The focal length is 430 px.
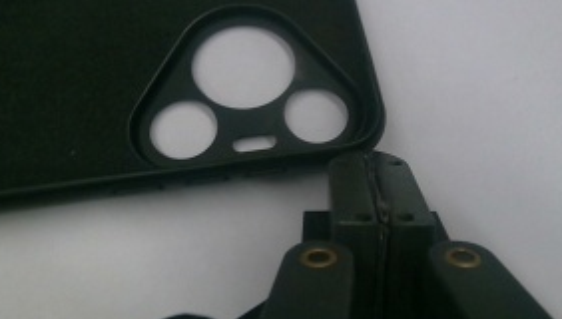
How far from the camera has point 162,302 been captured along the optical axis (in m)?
0.10

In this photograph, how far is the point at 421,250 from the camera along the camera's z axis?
7.1 centimetres

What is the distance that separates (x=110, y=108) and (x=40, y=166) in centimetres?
2.2

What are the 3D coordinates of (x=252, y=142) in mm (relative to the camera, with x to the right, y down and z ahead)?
(-7, -5, 119)

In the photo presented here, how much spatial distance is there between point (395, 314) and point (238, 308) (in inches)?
1.70

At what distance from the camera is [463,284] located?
6.0 cm

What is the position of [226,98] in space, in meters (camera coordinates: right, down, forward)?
(-0.015, -0.017, 0.124)

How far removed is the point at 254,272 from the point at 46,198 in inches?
2.13

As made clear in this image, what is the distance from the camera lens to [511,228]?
0.11 metres

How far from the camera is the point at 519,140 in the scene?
0.12m

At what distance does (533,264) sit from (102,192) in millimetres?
113

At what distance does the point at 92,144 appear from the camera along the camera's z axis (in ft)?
0.38

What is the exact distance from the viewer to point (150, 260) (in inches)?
4.24

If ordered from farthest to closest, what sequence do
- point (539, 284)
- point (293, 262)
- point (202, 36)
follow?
point (202, 36)
point (539, 284)
point (293, 262)

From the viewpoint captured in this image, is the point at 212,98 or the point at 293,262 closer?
the point at 293,262

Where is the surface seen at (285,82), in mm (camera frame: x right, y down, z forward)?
(2, -22, 126)

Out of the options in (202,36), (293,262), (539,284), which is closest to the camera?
(293,262)

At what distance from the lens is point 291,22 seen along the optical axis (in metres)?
0.13

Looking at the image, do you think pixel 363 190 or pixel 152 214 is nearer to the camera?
pixel 363 190

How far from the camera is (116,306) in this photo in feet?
0.34
